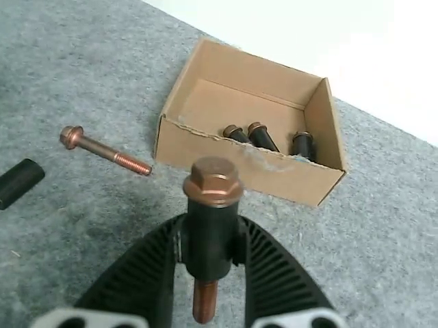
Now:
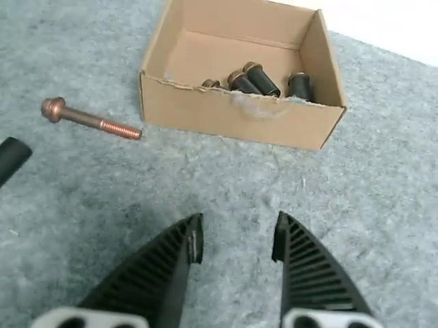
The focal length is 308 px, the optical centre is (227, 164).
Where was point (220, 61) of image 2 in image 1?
[230, 111]
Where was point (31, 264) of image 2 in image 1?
[28, 289]
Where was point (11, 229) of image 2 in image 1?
[13, 250]
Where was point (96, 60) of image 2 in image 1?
[116, 96]
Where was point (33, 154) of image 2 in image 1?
[45, 178]
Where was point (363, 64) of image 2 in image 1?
[360, 131]
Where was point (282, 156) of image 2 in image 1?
[281, 209]
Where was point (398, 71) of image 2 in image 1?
[392, 141]
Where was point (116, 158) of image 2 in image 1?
[124, 192]
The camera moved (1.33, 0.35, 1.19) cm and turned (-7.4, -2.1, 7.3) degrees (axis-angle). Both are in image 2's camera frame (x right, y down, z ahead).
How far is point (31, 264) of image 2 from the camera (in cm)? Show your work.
In image 1: (28, 289)
Lens distortion: small
With the camera's turn undone = (28, 289) rotated by (7.4, 2.1, -7.3) degrees = (66, 264)
Disparity in x = 66 − 31 = 35 px
Pixels from centre = 66 − 227 = -161 px
Depth = (focal length × move right − pixels from centre × move ahead) ÷ disparity = (308 × 1.33 − (-161) × 1.19) ÷ 35 = (409.64 − (-191.59)) ÷ 35 = 601.23 ÷ 35 = 17.2 cm
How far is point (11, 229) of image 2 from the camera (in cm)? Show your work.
In image 1: (13, 250)
Lens distortion: small
With the camera's turn undone = (13, 250) rotated by (7.4, 2.1, -7.3) degrees = (45, 231)
Disparity in x = 45 − 11 = 34 px
Pixels from centre = 45 − 227 = -182 px
Depth = (focal length × move right − pixels from centre × move ahead) ÷ disparity = (308 × 1.33 − (-182) × 1.19) ÷ 34 = (409.64 − (-216.58)) ÷ 34 = 626.22 ÷ 34 = 18.4 cm
